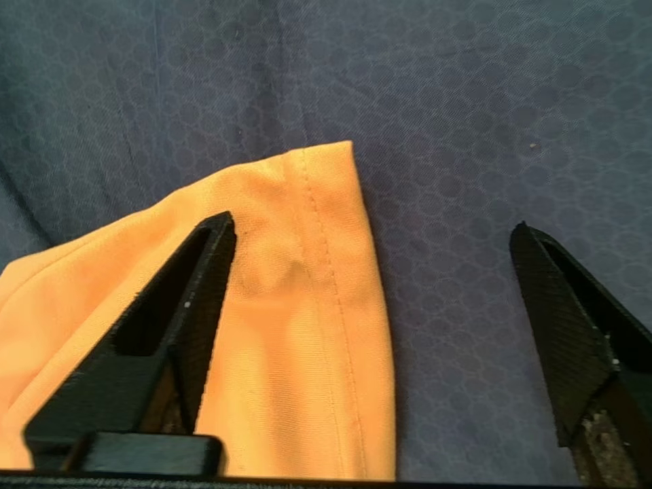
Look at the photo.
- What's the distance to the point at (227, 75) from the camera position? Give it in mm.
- ~144 mm.
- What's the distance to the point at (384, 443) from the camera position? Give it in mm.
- ~144 mm.
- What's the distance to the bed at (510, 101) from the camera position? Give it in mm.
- ~126 mm.
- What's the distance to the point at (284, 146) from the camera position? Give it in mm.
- ~144 mm.
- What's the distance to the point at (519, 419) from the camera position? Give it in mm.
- ~142 mm.
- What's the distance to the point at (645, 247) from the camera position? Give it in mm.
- ~122 mm.
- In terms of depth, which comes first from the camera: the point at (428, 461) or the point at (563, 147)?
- The point at (563, 147).
